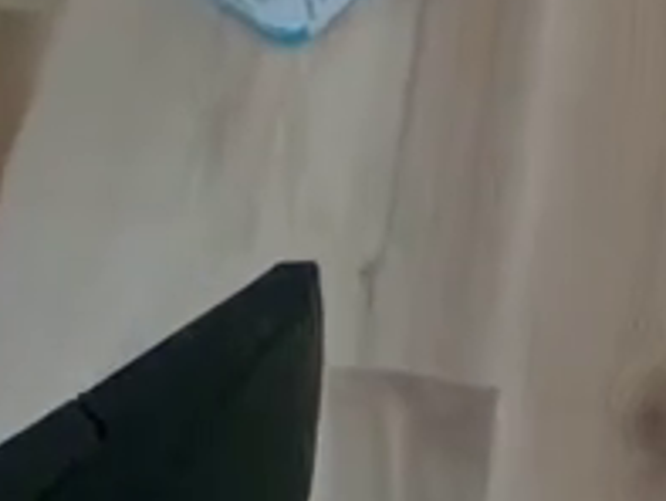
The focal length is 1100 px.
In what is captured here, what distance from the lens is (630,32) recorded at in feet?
0.927

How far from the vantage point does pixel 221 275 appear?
27.2 centimetres

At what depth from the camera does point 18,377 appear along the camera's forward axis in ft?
0.883

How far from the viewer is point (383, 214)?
0.273 m

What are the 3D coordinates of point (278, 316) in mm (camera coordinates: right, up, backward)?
(-4, -5, -93)

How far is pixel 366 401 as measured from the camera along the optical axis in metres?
0.258

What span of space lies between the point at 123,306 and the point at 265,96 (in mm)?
64

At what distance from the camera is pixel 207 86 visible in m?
0.290

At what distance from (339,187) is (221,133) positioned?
35mm

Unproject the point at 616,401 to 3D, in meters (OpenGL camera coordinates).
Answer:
(0.065, -0.034, -0.251)

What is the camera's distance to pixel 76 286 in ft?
0.903

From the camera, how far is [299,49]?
29.1 cm

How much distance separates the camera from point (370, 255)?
0.270 meters

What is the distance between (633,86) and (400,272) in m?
0.078

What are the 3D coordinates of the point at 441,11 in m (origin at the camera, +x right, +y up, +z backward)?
(0.030, 0.065, -0.291)
